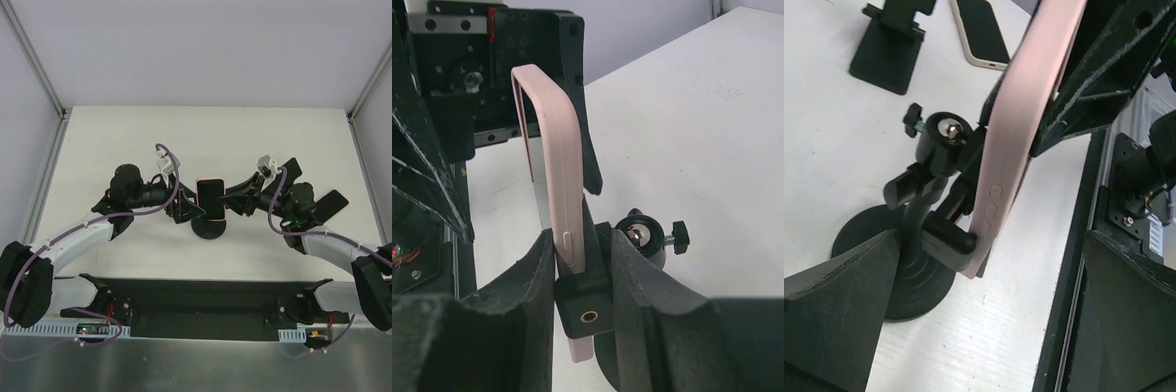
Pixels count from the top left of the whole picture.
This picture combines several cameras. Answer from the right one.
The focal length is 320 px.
Find: distance between gripper tips and the phone stand at column 941, row 135. I need it in centimeters. Digits only. Answer: 6.0
